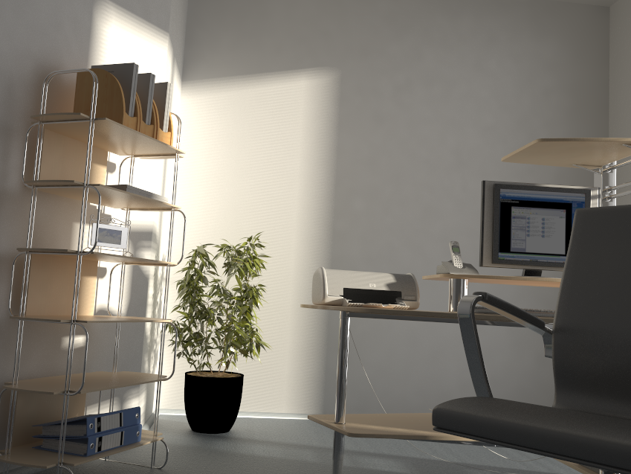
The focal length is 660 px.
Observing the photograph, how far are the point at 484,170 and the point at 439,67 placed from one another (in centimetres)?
78

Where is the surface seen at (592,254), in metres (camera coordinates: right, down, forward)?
(0.74, 0.05, 1.76)

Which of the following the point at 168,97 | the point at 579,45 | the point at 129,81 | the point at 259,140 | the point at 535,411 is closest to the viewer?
the point at 535,411

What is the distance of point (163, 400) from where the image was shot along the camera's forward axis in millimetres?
4149

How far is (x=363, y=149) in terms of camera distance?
4446mm

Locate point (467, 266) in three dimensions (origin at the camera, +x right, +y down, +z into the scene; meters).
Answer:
(0.66, 0.13, 2.83)

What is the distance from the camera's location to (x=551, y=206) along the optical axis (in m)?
2.84

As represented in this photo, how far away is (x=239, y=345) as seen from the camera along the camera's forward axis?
351cm

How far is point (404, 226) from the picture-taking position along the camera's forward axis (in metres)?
4.43

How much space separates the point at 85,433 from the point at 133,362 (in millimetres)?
868

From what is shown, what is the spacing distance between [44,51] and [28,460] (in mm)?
1596

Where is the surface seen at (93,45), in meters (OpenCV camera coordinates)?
(-1.01, -0.87, 2.99)

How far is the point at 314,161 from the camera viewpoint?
4.40 meters

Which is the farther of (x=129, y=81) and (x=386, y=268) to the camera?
(x=386, y=268)

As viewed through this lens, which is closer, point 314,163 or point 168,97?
point 168,97

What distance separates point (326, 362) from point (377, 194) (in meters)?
1.16

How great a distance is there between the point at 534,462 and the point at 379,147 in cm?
219

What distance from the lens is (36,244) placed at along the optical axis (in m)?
2.69

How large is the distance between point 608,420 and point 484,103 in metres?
3.62

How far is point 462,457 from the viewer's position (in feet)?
11.0

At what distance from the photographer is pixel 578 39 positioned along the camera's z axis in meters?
4.70

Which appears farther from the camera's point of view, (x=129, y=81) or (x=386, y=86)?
(x=386, y=86)

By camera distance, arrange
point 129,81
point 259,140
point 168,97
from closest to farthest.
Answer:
point 129,81 < point 168,97 < point 259,140
